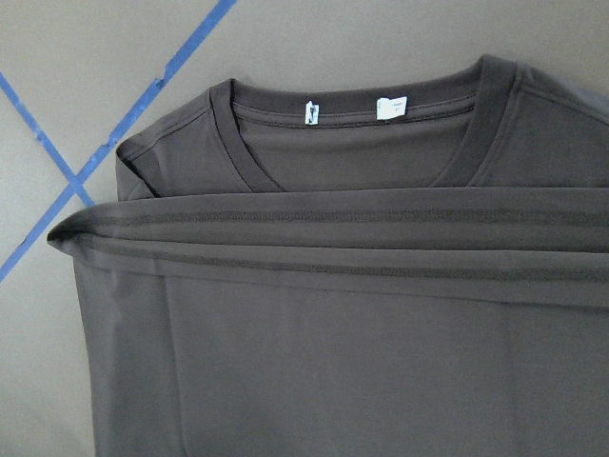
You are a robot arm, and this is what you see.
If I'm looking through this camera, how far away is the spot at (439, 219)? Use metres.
Approximately 0.282 metres.

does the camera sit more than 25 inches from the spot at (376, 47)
no

